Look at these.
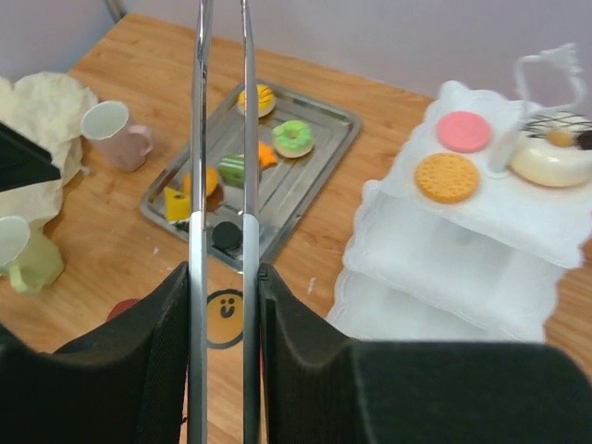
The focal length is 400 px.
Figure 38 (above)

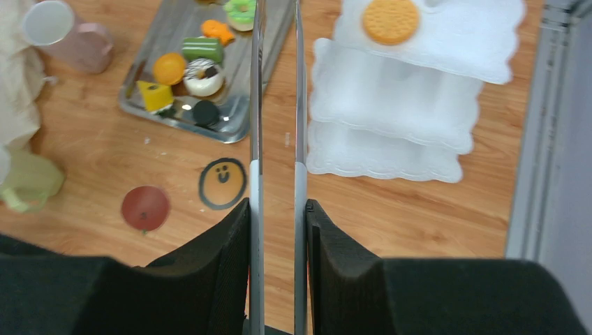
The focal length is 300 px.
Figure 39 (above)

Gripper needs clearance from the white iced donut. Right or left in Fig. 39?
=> Right.
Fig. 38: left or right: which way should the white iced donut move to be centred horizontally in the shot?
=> Left.
